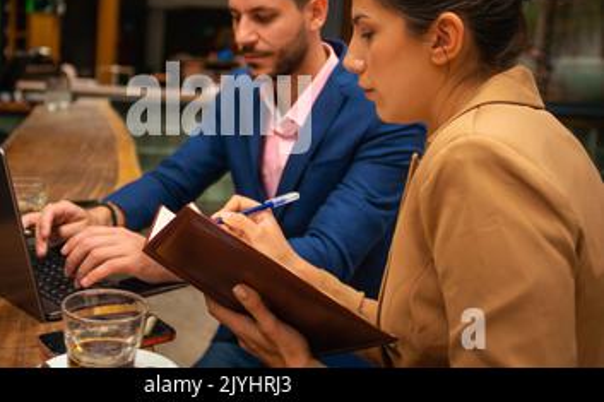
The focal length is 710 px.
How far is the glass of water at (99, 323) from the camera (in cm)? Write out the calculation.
Edges: (61, 315), (147, 315)
Physical size ≈ 10.1 cm
Size in the image = 147 - 61 = 86 px
Distance = focal length × physical size / size in the image = 710 × 10.1 / 86 = 83.4 cm
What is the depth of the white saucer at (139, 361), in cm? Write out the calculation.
Edges: (43, 364), (176, 364)
Physical size ≈ 16.3 cm
Size in the image = 176 - 43 = 133 px
Distance = focal length × physical size / size in the image = 710 × 16.3 / 133 = 87.0 cm
